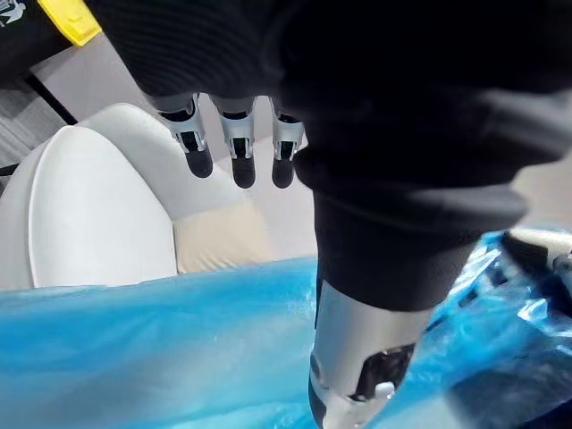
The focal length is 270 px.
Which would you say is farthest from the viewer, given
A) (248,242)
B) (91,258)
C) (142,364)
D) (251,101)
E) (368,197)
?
(248,242)

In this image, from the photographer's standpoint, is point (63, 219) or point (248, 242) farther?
point (248, 242)

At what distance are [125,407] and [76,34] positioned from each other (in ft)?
3.763

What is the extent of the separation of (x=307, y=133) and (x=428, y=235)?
1.46 inches

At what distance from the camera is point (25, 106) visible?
1.057m

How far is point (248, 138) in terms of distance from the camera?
0.174 m

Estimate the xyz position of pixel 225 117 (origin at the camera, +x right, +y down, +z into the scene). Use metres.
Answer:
(-0.037, -0.057, 0.148)

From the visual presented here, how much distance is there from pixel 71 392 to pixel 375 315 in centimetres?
17.8

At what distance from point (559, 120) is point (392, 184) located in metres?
0.035

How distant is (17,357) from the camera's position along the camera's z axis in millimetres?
137

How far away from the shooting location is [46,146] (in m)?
0.654

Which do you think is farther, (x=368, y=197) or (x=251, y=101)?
(x=251, y=101)

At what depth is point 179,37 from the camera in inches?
2.45

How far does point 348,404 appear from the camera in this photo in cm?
8.8

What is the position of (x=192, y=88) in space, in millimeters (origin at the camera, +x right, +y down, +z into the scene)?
(-31, -40, 82)

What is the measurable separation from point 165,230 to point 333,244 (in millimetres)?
910

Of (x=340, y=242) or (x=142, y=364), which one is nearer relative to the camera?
(x=340, y=242)

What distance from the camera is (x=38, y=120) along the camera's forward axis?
1.101m

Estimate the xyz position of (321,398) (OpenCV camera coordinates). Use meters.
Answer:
(0.010, 0.060, 0.092)

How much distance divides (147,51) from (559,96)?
93mm

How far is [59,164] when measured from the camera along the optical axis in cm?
61.2

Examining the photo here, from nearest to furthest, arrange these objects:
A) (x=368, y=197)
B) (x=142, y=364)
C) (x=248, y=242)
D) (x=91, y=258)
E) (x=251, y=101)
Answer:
(x=368, y=197) < (x=251, y=101) < (x=142, y=364) < (x=91, y=258) < (x=248, y=242)

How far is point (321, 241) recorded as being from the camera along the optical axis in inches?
3.04
